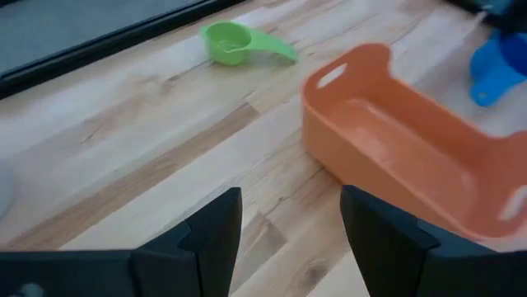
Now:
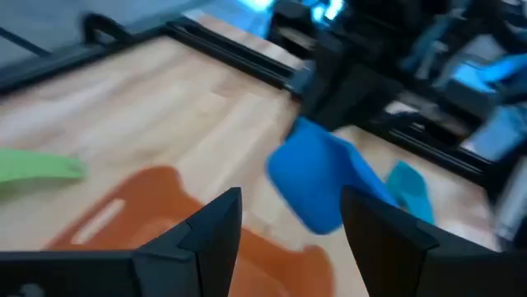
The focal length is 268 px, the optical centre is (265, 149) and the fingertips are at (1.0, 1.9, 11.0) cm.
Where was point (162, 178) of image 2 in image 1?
[376, 55]
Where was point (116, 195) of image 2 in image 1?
[343, 59]
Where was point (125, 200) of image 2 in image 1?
[347, 66]
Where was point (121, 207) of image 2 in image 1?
[343, 71]
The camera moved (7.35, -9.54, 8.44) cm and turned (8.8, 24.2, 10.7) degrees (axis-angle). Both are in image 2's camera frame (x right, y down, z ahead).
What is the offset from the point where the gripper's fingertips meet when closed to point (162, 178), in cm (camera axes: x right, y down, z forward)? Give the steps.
In image 1: (376, 55)
Lens distortion: small
Without the rotation = (376, 55) rotated by (-8.8, -24.2, -10.7) degrees = (242, 97)
Disparity in y = 97 − 178 = -81 px
Pixels from centre = 97 − 149 = -52 px
Depth = (focal length × move down − pixels from centre × move ahead) / disparity = (268 × (-9.54) − (-52) × 8.44) / (-81) = (-2556.72 − (-438.88)) / (-81) = -2117.84 / (-81) = 26.1 cm
Right of the camera = (x − centre x) × depth / focal length = (162 − 265) × 26.1 / 268 = -10.0 cm
Down from the camera = (y − centre y) × depth / focal length = (178 − 149) × 26.1 / 268 = 2.8 cm
From the fingertips = (right, down, depth) − fingertips = (-10.0, 2.8, 26.1) − (1.0, 1.9, 11.0) = (-11.0, 0.9, 15.1) cm
Would the fingertips close on that exact spot? no
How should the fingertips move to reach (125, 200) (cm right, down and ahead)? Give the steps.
In image 1: (347, 66)
Lens distortion: small
Without the rotation = (347, 66) rotated by (-8.8, -24.2, -10.7) degrees = (219, 109)
Disparity in x = 219 − 125 = 94 px
Pixels from centre = 219 − 265 = -46 px
Depth = (focal length × move right − pixels from centre × move ahead) / disparity = (268 × 7.35 − (-46) × 8.44) / 94 = (1969.8 − (-388.24)) / 94 = 2358.04 / 94 = 25.1 cm
Right of the camera ≈ -13.3 cm
Down from the camera ≈ 4.8 cm
From the fingertips = (right, down, depth) − fingertips = (-13.3, 4.8, 25.1) − (1.0, 1.9, 11.0) = (-14.3, 2.9, 14.1) cm
Would the fingertips close on that exact spot? no
